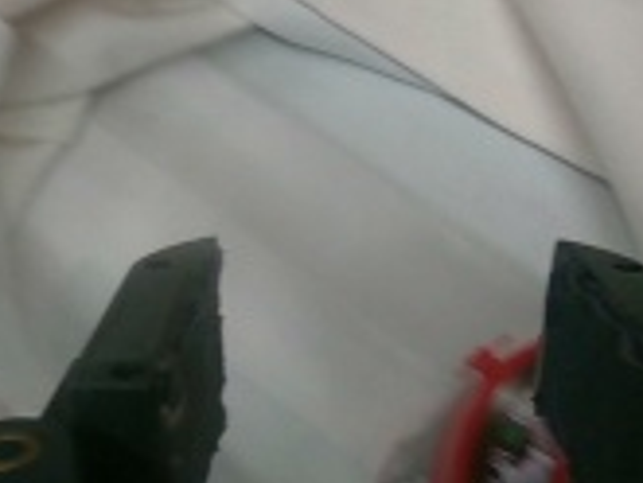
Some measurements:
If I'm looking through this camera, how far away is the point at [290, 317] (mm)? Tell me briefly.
About 224 millimetres from the camera.
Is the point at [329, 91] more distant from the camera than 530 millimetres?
no
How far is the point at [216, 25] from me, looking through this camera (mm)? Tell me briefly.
Roughly 237 millimetres.
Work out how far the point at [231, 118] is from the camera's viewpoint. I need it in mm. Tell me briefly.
Depth: 243 millimetres.
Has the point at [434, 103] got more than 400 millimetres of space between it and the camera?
no
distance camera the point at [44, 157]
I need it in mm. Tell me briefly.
Around 227 millimetres.
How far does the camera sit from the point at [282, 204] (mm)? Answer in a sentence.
That's 236 millimetres.
